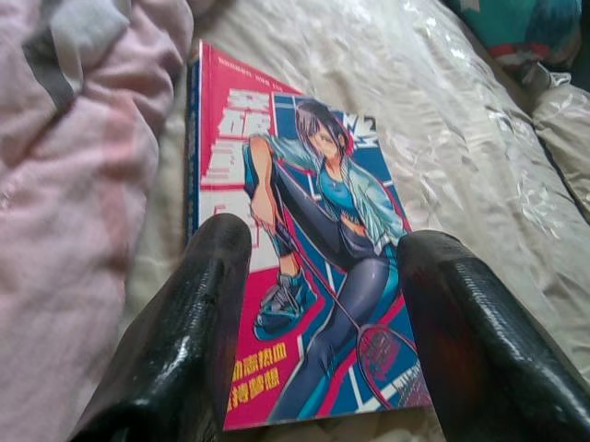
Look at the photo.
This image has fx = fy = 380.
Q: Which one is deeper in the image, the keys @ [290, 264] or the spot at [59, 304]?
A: I'd need a view that shows the keys, and this one doesn't.
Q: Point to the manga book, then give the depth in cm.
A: [296, 268], 18.4 centimeters
